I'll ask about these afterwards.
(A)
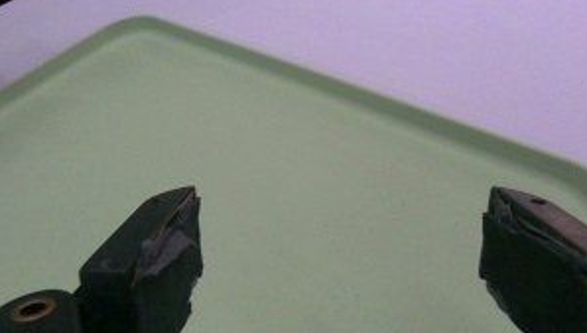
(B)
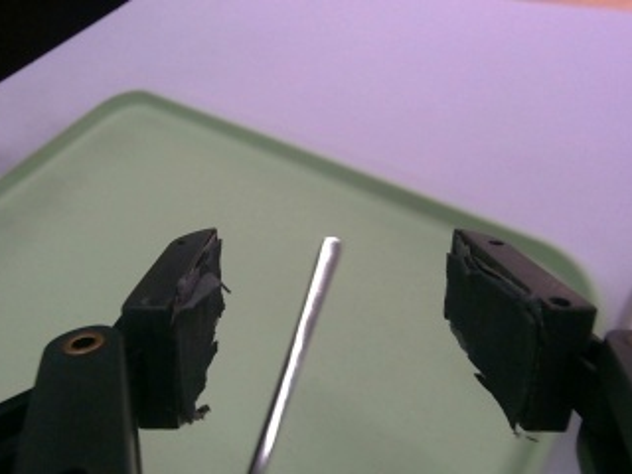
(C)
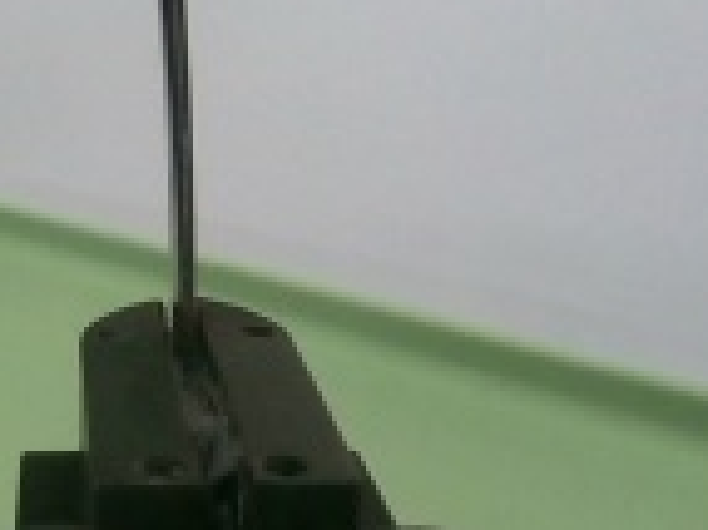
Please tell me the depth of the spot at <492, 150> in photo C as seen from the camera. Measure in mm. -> It's roughly 326 mm from the lens.
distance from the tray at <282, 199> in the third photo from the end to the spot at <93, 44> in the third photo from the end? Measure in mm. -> Approximately 238 mm.
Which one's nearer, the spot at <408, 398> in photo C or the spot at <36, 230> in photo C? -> the spot at <408, 398> in photo C
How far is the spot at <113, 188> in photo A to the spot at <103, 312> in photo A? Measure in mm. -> That's roughly 195 mm.
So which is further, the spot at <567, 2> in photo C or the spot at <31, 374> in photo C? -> The farther one is the spot at <567, 2> in photo C.
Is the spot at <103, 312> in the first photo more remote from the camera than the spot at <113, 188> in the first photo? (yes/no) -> no
